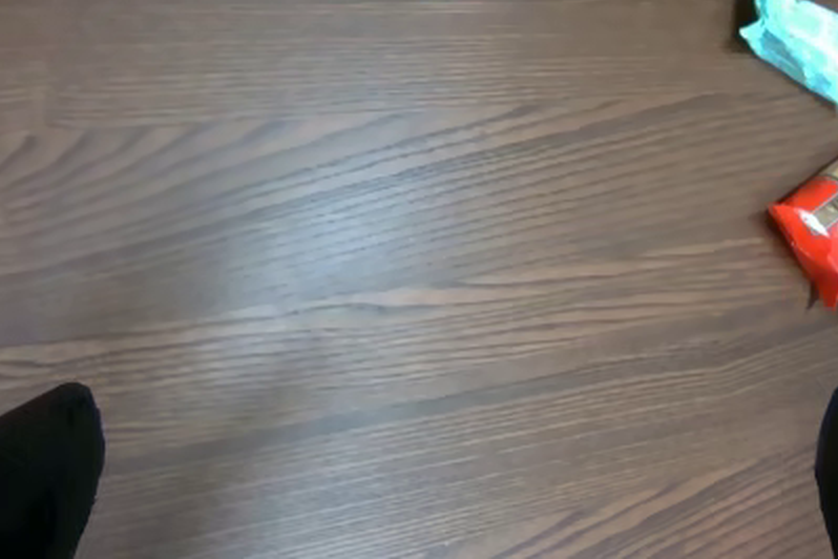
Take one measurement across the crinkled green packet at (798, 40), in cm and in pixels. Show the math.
Physical size ≈ 6.4 cm
Edges: (781, 70), (818, 7)
Size in the image = √((818 − 781)² + (70 − 7)²) = 73 px
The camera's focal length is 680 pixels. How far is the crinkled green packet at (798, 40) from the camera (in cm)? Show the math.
Depth = focal length × physical size ÷ size in the image = 680 × 6.4 ÷ 73 = 59.6 cm
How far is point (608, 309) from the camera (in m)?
0.49
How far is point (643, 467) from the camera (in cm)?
47.7
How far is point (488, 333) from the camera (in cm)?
46.3
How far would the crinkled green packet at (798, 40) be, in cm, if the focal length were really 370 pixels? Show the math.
Depth = focal length × physical size ÷ size in the image = 370 × 6.4 ÷ 73 = 32.4 cm
